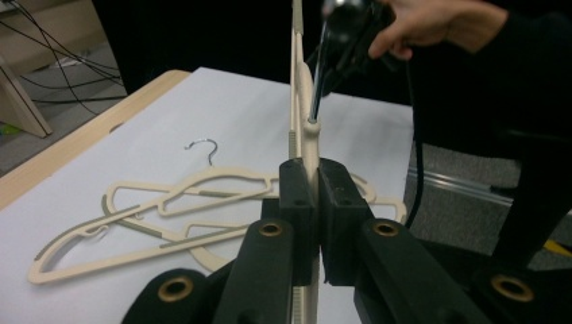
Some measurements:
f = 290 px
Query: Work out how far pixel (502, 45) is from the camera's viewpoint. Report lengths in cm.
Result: roughly 36.3cm
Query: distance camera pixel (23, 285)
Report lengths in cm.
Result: roughly 31.7cm
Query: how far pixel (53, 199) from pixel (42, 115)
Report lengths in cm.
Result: roughly 154.2cm
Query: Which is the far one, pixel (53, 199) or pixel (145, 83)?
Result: pixel (145, 83)
